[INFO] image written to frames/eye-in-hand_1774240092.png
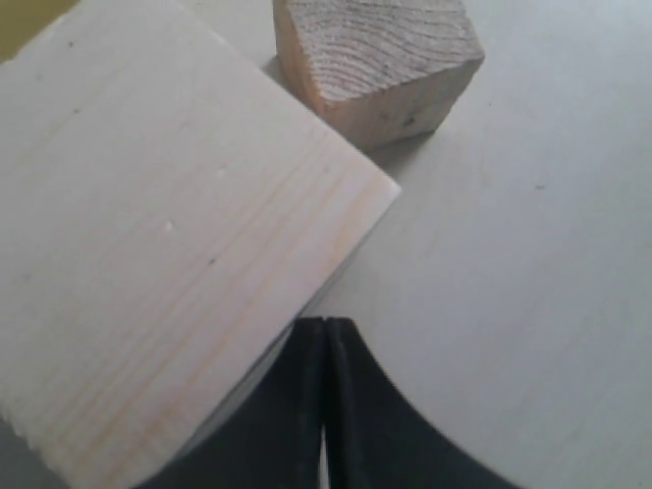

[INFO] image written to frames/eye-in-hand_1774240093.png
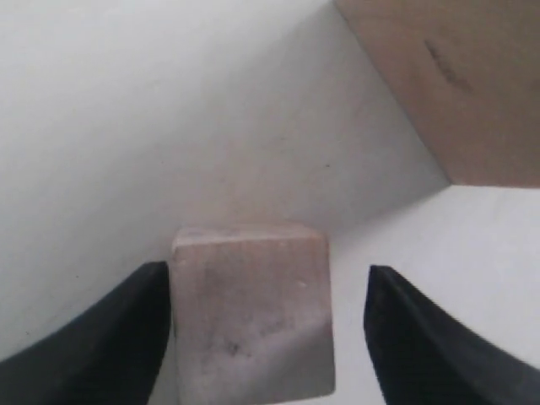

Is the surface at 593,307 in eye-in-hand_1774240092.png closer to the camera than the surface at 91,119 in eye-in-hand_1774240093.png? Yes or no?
no
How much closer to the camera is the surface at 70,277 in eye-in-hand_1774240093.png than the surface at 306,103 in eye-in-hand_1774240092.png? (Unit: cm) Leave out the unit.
3.2
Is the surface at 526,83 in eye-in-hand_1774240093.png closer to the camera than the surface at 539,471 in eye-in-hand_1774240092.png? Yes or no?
yes
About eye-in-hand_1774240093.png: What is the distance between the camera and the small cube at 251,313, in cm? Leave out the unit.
9.5
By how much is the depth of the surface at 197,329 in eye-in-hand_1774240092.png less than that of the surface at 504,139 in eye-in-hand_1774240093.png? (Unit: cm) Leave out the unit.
2.2
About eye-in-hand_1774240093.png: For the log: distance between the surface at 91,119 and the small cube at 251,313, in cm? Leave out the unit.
7.8
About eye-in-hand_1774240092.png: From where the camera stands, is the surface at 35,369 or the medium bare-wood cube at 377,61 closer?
surface at 35,369
